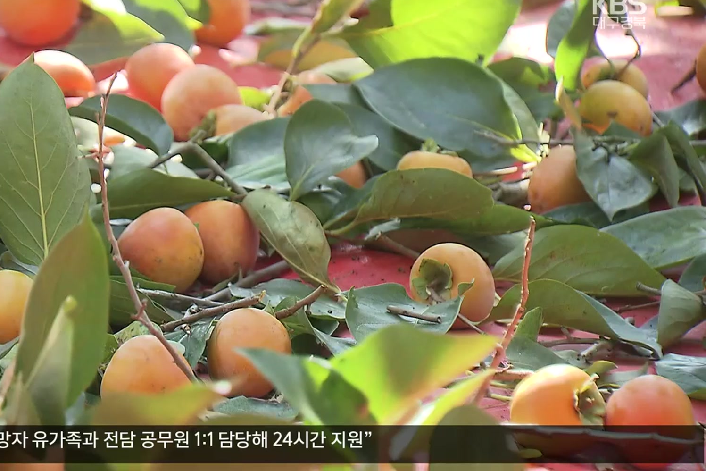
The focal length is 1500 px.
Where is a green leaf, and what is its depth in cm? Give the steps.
Location: (78, 320)
Opposite edges: (64, 405), (86, 214)
Apparent size = √((86 − 64)² + (405 − 214)²) = 192 px
Physical size ≈ 11.1 cm
Distance from the camera = focal length × physical size ÷ apparent size = 1500 × 11.1 ÷ 192 = 86.7 cm
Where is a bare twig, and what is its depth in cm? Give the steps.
Location: (119, 259)
Opposite edges: (108, 85), (190, 378)
Apparent size = √((190 − 108)² + (378 − 85)²) = 304 px
Physical size ≈ 19.7 cm
Distance from the camera = focal length × physical size ÷ apparent size = 1500 × 19.7 ÷ 304 = 97.2 cm
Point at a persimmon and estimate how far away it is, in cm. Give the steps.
Location: (652, 414)
Opposite edges: (631, 379), (675, 461)
Apparent size = √((675 − 631)² + (461 − 379)²) = 93 px
Physical size ≈ 6.4 cm
Distance from the camera = focal length × physical size ÷ apparent size = 1500 × 6.4 ÷ 93 = 103.2 cm
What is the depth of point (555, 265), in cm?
131.9
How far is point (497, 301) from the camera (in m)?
1.29
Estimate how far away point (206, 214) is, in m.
1.36
